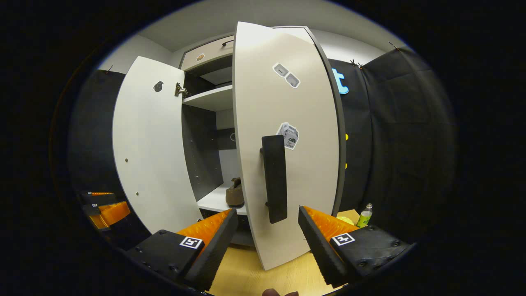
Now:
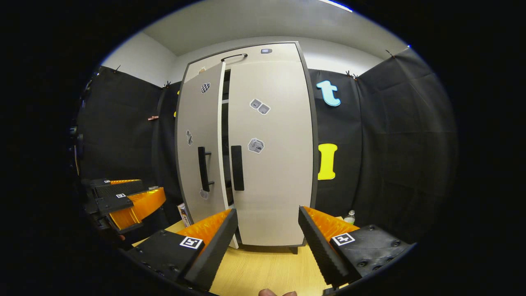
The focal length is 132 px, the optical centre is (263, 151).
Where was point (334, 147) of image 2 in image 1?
hidden
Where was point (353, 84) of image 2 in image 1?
[359, 73]
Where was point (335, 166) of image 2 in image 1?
[348, 156]
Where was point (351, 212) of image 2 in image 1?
[369, 205]
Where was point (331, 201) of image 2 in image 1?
[343, 193]
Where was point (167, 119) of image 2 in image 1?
hidden
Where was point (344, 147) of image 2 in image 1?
[354, 137]
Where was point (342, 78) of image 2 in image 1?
[347, 66]
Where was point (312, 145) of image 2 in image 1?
[338, 132]
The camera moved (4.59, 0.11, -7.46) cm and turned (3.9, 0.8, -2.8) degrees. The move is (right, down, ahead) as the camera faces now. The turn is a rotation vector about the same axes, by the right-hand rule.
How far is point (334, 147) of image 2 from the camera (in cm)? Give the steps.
Match in image 1: hidden, so can't triangulate
Depth by eye ≈ 98.0 cm
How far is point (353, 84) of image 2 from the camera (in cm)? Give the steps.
Match in image 1: (359, 73)
Lens distortion: too large to triangulate
Depth by eye ≈ 93.6 cm
